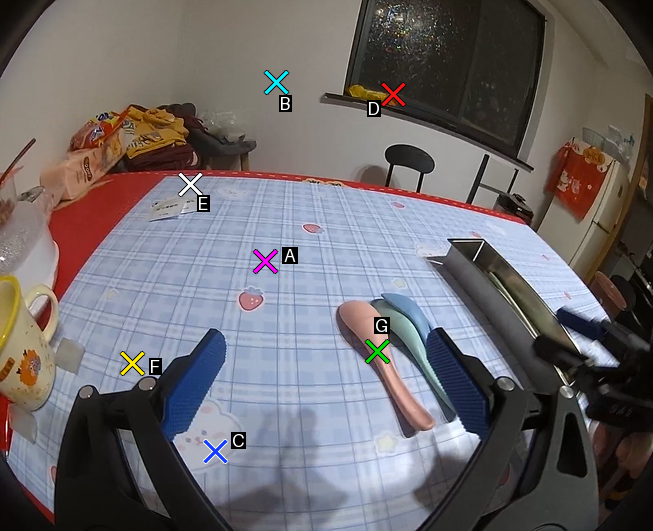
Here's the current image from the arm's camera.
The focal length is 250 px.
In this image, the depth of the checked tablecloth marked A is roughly 0.29 meters.
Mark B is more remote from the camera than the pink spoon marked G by 0.73 meters.
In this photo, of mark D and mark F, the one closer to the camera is mark F.
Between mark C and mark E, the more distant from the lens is mark E.
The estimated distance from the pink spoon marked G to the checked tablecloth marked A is 0.16 meters.
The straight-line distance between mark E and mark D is 1.20 meters.
